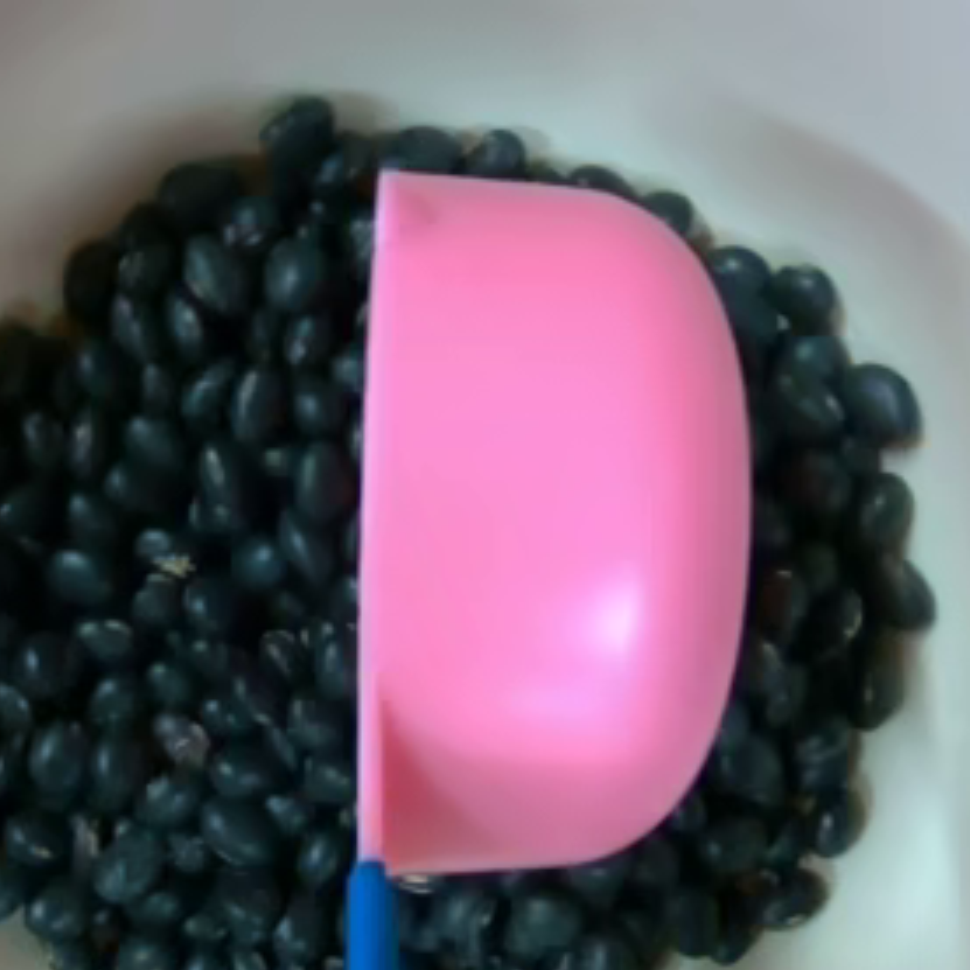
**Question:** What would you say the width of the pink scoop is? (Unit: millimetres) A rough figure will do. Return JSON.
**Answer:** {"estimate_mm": 38}

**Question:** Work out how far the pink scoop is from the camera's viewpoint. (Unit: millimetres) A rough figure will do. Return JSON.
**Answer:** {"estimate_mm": 107}

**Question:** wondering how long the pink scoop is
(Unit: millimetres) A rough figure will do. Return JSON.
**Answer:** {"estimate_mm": 71}

